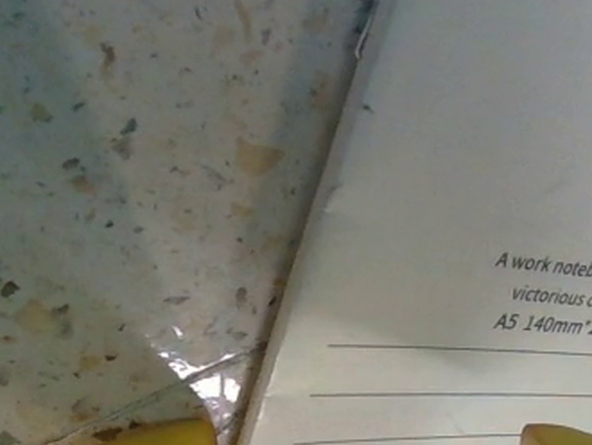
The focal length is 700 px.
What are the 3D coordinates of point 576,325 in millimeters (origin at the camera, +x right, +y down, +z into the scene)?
(45, 16, 108)

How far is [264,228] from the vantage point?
0.272 ft

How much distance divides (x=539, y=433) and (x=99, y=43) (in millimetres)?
67

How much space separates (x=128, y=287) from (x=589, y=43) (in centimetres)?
6.4

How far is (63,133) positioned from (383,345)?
0.050 metres

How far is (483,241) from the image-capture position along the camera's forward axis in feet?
0.309

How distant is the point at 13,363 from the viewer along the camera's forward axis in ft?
0.264

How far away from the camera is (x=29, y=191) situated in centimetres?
7.3

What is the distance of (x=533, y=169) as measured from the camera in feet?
0.301

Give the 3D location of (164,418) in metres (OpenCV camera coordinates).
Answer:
(-0.016, 0.025, 0.090)

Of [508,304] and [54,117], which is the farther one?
[508,304]

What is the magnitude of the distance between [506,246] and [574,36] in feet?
0.097

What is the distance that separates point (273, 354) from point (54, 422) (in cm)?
2.7

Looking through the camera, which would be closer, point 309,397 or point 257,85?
point 257,85

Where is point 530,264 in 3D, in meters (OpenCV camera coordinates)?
(0.034, 0.006, 0.099)

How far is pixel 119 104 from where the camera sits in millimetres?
72

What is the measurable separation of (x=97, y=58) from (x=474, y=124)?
0.045 meters

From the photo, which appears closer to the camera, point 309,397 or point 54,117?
point 54,117

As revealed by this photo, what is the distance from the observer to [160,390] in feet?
0.289

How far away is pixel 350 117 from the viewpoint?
0.080 metres

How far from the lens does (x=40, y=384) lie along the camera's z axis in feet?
0.271
